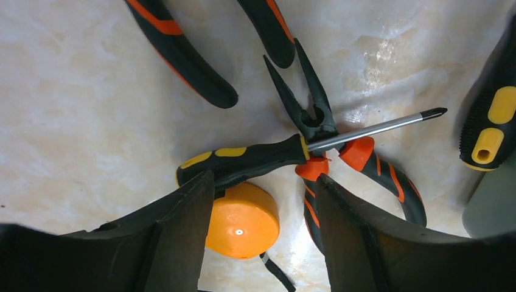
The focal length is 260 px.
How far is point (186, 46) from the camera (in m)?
0.125
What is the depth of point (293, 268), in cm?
23.5
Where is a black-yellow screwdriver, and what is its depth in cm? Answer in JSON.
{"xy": [237, 164], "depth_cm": 15.4}
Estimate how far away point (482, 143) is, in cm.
14.3
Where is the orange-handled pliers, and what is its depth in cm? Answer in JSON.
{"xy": [317, 129], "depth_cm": 14.9}
